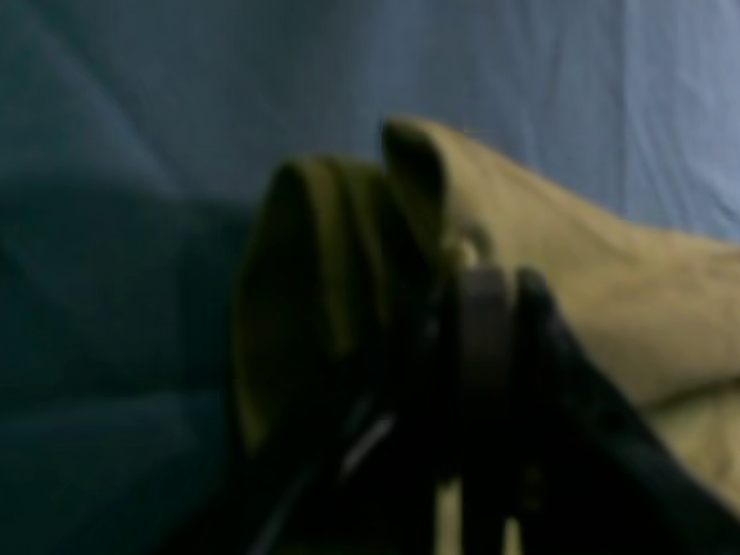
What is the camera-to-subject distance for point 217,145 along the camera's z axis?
14.2 cm

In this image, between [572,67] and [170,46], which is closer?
[170,46]

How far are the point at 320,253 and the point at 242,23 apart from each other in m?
0.05

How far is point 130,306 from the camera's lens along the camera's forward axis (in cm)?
13.0

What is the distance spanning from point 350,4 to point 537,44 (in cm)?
7.3

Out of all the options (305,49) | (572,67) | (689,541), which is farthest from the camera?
(572,67)

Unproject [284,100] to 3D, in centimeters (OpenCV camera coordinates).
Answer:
(-1.7, -3.6, 15.3)

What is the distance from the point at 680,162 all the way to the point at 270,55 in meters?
0.20

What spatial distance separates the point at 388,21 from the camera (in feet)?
0.57

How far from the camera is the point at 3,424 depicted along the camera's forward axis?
115 mm

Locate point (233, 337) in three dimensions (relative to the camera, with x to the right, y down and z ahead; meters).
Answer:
(-0.026, 0.012, 0.140)

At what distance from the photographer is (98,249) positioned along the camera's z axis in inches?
4.99

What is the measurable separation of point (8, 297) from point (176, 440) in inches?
1.44

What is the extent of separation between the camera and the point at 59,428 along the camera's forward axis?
12.0 cm

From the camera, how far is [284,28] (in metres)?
0.15

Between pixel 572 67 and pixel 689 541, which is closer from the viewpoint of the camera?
pixel 689 541

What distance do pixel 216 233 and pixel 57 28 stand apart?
4.1 cm

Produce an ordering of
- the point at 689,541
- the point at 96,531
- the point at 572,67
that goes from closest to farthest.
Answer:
the point at 689,541 → the point at 96,531 → the point at 572,67

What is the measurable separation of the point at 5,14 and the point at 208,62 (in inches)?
1.32

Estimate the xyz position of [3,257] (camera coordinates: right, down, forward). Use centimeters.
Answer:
(-5.5, -0.2, 11.7)

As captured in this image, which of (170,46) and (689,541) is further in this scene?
(170,46)

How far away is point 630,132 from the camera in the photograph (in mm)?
252

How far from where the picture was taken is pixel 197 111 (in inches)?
5.52
